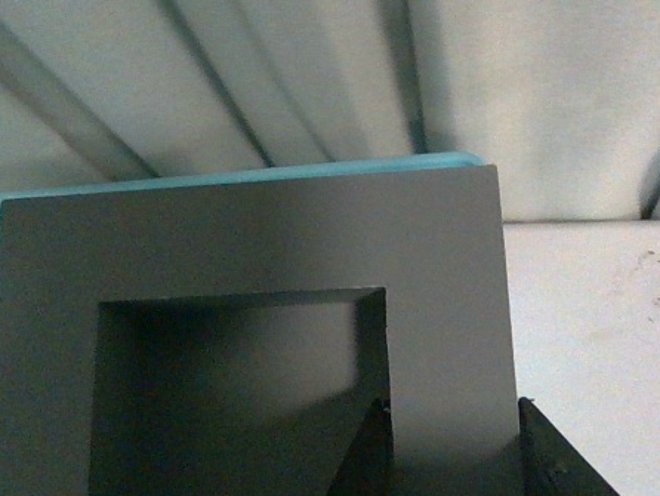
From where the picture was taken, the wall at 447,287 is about 9.1 cm away.
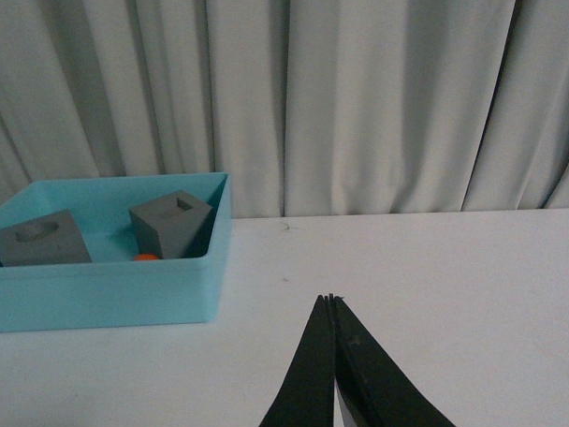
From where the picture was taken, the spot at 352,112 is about 59.9 cm away.
